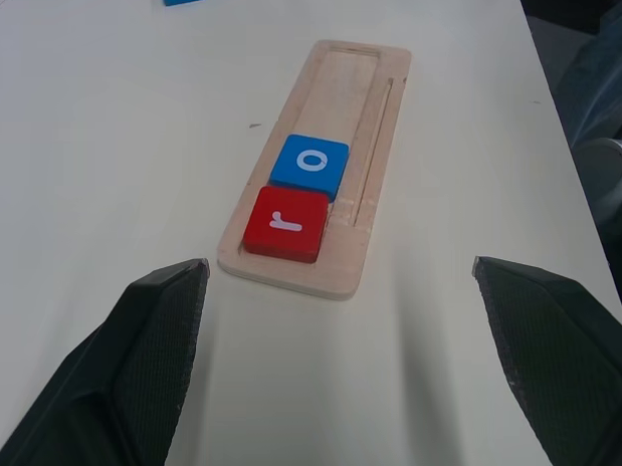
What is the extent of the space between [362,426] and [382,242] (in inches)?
2.81

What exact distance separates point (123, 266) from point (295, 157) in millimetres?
85

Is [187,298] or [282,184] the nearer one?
[187,298]

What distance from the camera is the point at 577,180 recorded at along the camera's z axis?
183 mm

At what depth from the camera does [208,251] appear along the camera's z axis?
164mm

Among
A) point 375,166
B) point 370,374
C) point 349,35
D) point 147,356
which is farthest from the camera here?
point 349,35

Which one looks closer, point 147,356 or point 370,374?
point 147,356

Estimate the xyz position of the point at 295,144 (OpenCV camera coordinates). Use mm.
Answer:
(-7, -41, 181)

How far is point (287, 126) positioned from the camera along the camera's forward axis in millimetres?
205

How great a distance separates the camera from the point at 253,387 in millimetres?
131

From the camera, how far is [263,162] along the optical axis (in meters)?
0.189

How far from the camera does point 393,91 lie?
21.9 centimetres

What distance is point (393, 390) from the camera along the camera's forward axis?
13.0 centimetres

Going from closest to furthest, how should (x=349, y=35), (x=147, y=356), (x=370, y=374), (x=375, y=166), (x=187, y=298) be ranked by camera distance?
(x=147, y=356)
(x=187, y=298)
(x=370, y=374)
(x=375, y=166)
(x=349, y=35)

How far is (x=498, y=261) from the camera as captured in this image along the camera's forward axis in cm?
9.6

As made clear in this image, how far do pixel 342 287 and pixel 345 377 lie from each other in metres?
0.033

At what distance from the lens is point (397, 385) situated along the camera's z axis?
0.430 feet

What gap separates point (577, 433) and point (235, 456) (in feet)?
0.308

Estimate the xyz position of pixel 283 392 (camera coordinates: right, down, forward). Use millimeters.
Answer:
(-9, 53, 130)

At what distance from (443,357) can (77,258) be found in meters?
0.148

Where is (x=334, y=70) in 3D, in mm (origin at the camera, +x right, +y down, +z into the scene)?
(14, -96, 235)

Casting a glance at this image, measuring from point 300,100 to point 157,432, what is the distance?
184 mm

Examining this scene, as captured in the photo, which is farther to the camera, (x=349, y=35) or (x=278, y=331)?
(x=349, y=35)
